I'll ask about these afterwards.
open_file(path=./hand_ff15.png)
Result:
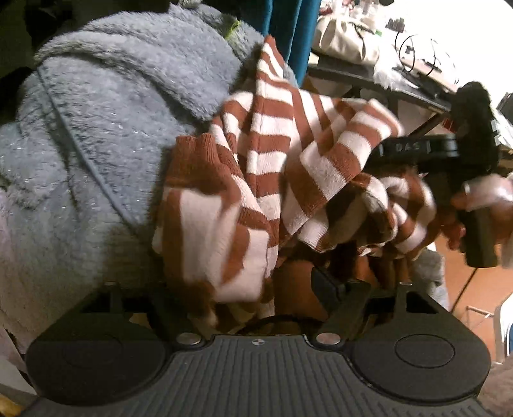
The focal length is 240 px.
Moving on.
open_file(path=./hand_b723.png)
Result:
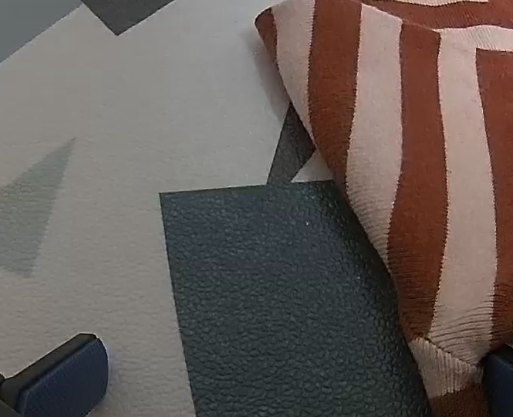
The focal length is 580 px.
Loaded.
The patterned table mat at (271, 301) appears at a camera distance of 16.2cm.
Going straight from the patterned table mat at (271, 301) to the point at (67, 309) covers 6.0cm.
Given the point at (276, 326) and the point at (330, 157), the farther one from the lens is the point at (330, 157).
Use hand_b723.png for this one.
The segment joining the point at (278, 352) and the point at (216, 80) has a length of 11.0cm.
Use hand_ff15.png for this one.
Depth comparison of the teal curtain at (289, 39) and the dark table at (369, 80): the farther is the dark table.
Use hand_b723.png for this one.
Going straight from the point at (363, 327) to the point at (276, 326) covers 2.4cm.
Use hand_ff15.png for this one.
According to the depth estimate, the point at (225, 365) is 4.9cm from the camera.
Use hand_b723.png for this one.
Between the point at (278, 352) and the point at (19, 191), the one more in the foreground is the point at (278, 352).
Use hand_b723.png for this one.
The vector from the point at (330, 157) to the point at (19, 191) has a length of 10.6cm.
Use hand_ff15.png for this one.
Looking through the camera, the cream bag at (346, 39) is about 41.4cm away.
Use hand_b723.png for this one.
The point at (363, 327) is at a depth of 15.6cm.
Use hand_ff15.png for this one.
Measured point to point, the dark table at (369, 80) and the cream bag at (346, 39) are 11.4cm apart.
